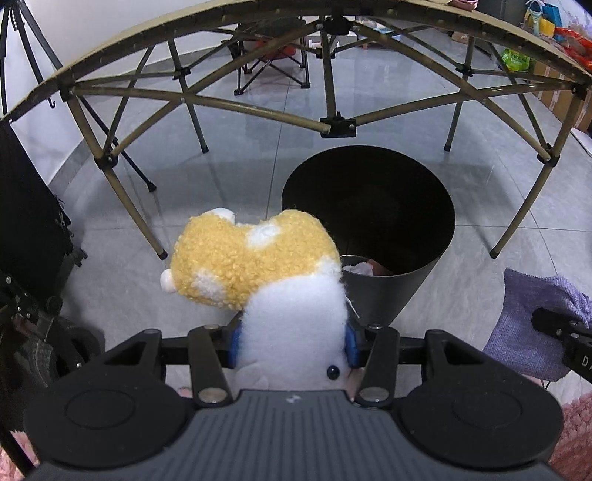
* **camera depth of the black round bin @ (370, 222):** 48.7 cm
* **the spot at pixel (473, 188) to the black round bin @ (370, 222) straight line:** 46.9 cm
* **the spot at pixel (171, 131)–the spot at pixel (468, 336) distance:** 122.5 cm
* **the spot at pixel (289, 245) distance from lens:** 13.8 cm
